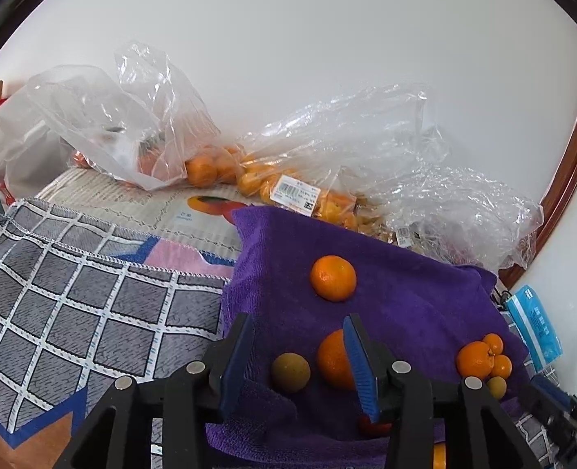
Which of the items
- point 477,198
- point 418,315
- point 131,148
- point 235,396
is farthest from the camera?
point 477,198

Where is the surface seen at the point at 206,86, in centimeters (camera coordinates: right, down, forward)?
(-12.5, -22.7, 32.1)

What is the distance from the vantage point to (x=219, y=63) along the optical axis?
11.95 inches

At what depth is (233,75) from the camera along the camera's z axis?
31.5 centimetres

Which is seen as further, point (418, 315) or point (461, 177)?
point (461, 177)

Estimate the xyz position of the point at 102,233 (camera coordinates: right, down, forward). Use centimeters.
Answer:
(-16.7, -0.5, 18.2)

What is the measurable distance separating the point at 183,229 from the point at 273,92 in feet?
0.80

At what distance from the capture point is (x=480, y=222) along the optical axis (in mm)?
284

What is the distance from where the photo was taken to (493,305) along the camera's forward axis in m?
0.25

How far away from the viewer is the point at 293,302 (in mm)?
194

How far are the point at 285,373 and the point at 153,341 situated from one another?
0.08 m

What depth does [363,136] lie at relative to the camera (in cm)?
31.0

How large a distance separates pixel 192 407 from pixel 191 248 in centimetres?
17.3

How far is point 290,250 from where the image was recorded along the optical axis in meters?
0.22

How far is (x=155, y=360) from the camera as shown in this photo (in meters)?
0.12

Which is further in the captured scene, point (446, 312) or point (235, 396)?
point (446, 312)

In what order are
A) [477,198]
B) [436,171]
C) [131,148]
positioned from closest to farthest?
[131,148] → [477,198] → [436,171]

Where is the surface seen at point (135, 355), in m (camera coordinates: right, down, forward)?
(-0.094, 0.070, 0.119)

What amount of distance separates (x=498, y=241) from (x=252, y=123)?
41.8 cm

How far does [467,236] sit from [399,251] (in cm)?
13.9

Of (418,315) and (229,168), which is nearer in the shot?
(418,315)

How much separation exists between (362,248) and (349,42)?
0.30m

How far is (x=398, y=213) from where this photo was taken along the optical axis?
31.0 cm
